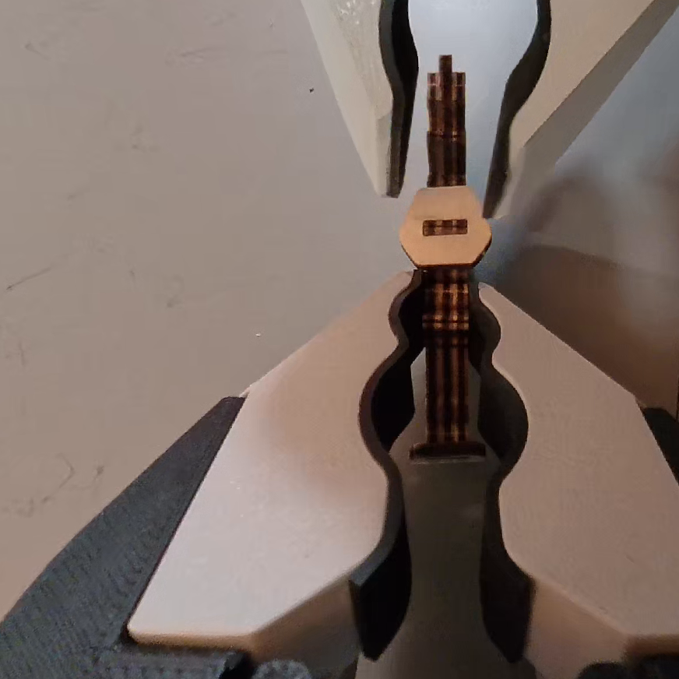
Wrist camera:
For pixel <590, 223> and pixel <135, 508>, whose distance to the camera is larger?
a: pixel <590, 223> b: pixel <135, 508>
Answer: a
For pixel <328, 640> and pixel <97, 414>, whose distance to the camera is larger?
a: pixel <328, 640> b: pixel <97, 414>
Answer: b
For pixel <276, 515> and pixel <603, 252>, whose distance to the camera is larger?
a: pixel <276, 515> b: pixel <603, 252>
Answer: b
what is distance between pixel <328, 640> and pixel <276, 515>
Measure in millimetres.
Answer: 17 mm
From the camera, how far is pixel <203, 388>?
a: 88 mm b: 172 mm
Answer: b
Straight-line distance, pixel <203, 388> to pixel <590, 223>?
a: 56 mm b: 112 mm
Answer: b
